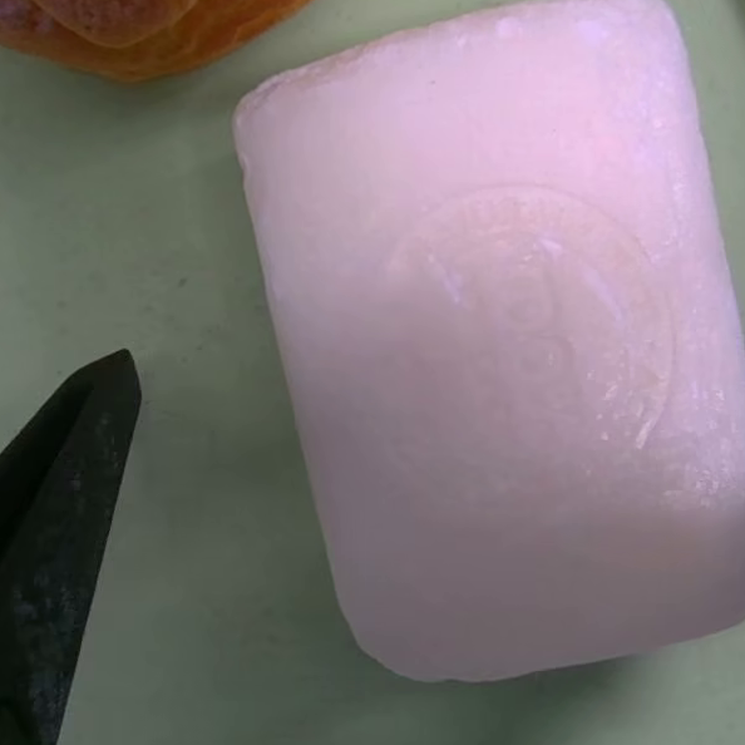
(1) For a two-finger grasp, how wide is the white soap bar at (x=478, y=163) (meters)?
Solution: 0.058 meters
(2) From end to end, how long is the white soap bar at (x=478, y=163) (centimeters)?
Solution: 8.4 centimeters
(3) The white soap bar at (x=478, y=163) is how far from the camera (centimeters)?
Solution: 10.1 centimeters
